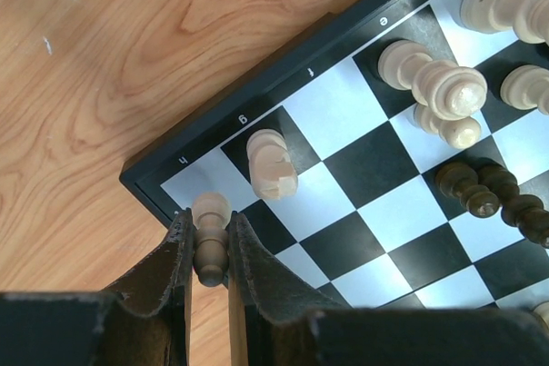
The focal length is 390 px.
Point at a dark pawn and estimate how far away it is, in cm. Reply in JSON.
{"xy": [457, 176], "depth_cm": 16.4}
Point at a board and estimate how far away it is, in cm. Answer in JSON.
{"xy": [379, 242], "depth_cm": 19.0}
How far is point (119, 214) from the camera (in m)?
0.205
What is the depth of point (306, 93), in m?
0.156
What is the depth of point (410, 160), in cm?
16.9
